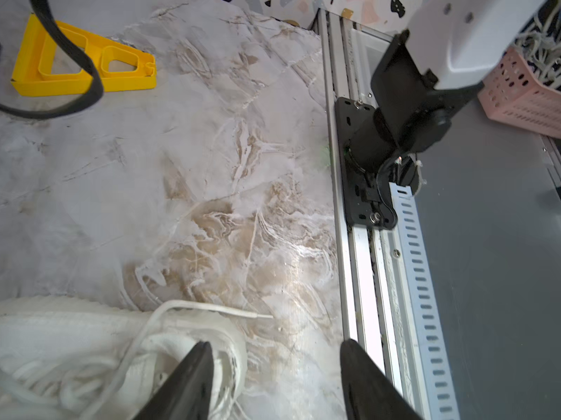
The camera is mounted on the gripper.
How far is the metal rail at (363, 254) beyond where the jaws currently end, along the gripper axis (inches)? 7.2 inches
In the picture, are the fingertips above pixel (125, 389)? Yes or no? yes
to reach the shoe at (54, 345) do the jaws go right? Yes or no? no
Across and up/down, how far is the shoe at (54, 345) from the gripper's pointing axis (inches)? 5.7 inches to the left / 2.0 inches down
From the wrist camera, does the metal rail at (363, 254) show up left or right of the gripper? right
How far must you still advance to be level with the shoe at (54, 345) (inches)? 1.6 inches
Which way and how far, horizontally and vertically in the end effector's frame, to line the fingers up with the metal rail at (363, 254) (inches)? 4.3 inches to the right / 3.3 inches down
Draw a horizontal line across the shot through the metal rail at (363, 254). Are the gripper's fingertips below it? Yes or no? yes
